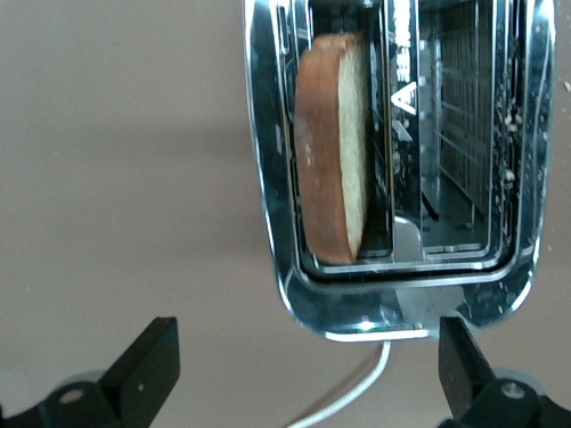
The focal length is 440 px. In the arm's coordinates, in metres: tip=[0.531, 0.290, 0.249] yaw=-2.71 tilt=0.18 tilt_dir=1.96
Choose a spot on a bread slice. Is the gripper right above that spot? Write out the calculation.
Bread slice: pixel (332, 98)
Spot straight below the gripper: (328, 152)
Error right in the picture ≈ 0.010 m
Error up in the picture ≈ 0.080 m
Picture right, in the arm's axes = (cos(yaw), sin(yaw)) = (cos(-2.71), sin(-2.71)) = (-0.908, -0.418)
Picture up, in the arm's axes = (-sin(yaw), cos(yaw)) = (0.418, -0.908)
Move = error right × picture right + error up × picture up = 0.010 × (-0.908, -0.418) + 0.080 × (0.418, -0.908) = (0.024, -0.077) m
Target = tip + move = (0.531, 0.290) + (0.024, -0.077) = (0.555, 0.213) m
Length of the move = √(0.024² + (-0.077)²) = 0.081 m
Lined up (within 0.02 m)? 0.081 ≥ 0.02, so no
